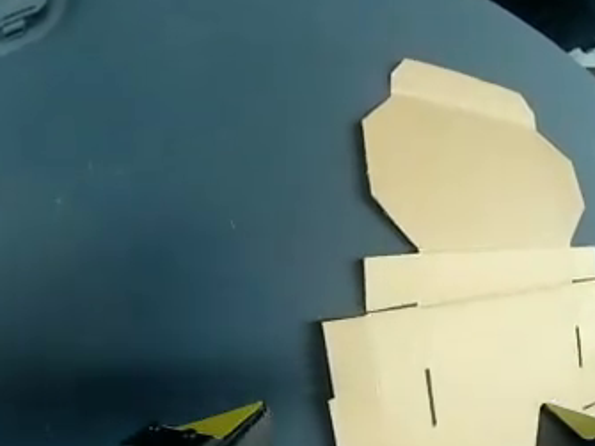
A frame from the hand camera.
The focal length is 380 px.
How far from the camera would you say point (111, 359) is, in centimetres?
18.3
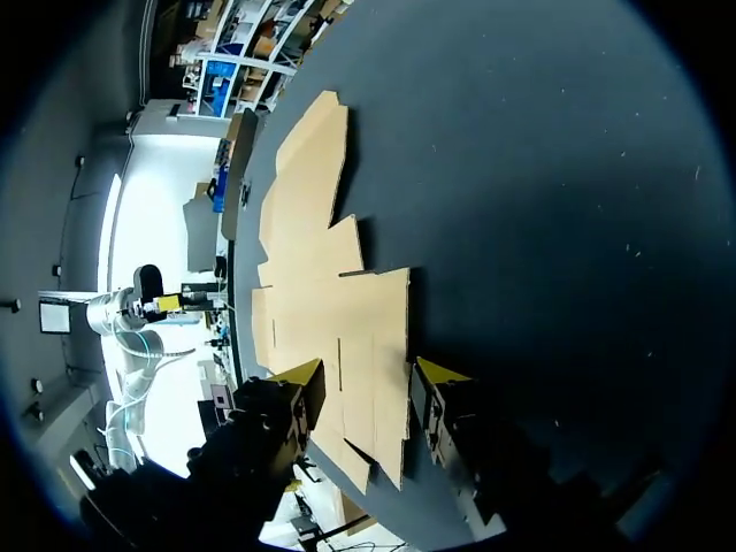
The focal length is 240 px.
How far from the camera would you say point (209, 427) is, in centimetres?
217.5
